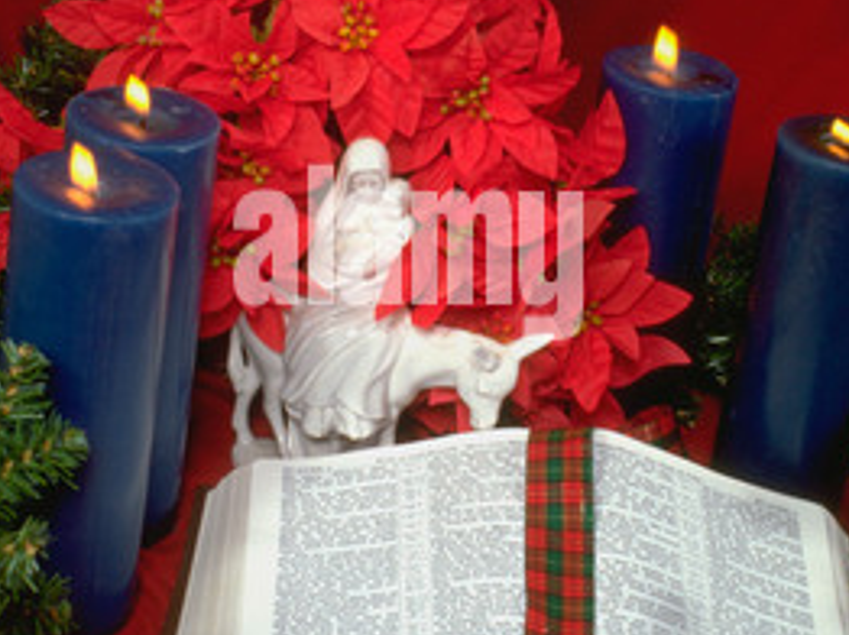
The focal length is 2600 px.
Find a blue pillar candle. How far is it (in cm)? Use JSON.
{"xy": [95, 354], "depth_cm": 115.8}
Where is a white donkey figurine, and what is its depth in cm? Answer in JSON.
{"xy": [361, 345], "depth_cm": 128.5}
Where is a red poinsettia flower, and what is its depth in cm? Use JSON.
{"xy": [153, 17], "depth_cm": 131.2}
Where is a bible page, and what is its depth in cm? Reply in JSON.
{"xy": [387, 604], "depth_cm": 120.8}
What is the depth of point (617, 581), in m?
1.21
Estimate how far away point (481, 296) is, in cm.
131.2
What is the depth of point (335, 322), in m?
1.29
